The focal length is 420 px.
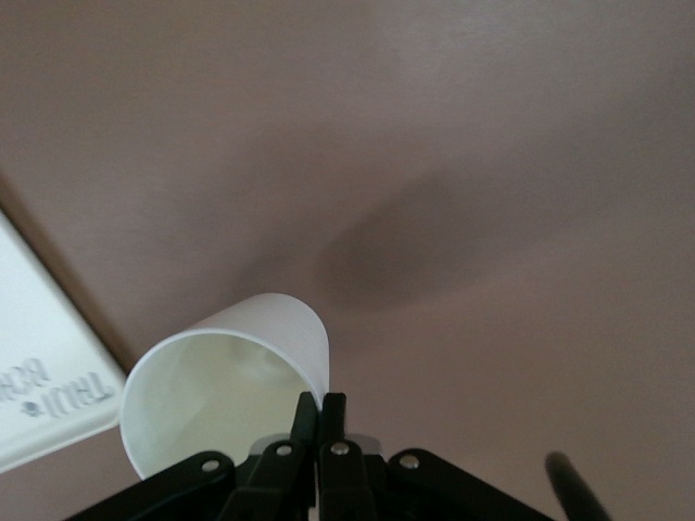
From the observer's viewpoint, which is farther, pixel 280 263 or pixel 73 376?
pixel 73 376

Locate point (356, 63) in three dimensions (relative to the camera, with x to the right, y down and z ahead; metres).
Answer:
(0.004, -0.110, 0.232)

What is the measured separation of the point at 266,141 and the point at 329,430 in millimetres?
178

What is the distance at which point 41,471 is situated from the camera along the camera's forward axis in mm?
356

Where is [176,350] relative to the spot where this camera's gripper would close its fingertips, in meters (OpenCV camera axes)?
(-0.063, -0.022, 0.014)

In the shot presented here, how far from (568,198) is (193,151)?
226 mm

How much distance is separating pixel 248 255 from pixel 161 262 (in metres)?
0.061

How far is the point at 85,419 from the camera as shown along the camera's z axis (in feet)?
1.068

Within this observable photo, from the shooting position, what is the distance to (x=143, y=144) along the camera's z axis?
0.256 meters

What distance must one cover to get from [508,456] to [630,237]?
18.0cm

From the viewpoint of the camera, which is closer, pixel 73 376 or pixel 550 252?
pixel 550 252

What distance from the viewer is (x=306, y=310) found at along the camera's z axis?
22.1cm

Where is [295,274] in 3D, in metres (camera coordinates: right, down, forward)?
(-0.036, 0.008, 0.277)

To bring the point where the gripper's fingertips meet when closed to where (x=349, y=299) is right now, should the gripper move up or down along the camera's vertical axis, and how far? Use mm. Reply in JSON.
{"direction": "up", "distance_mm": 35}

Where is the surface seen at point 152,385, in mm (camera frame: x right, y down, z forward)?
(-78, 49, 164)

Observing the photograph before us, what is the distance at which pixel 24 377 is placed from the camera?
31.7 centimetres

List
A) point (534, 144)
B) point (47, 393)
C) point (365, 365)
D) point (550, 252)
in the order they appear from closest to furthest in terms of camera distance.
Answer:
point (534, 144) → point (550, 252) → point (365, 365) → point (47, 393)

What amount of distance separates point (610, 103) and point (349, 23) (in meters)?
0.150

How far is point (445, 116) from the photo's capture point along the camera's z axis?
0.779 ft

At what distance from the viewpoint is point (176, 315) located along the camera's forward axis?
29.5cm

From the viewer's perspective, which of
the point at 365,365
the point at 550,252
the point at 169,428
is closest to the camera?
the point at 169,428

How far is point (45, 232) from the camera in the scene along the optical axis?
280 millimetres

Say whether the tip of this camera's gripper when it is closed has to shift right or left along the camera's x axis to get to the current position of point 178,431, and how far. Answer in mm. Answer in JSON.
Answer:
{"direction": "left", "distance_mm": 61}

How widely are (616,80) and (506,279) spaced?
4.92 inches

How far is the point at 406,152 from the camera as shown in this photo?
24.6 cm

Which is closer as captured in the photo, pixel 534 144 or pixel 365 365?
pixel 534 144

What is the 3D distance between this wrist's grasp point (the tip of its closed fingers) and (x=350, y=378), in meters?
0.140
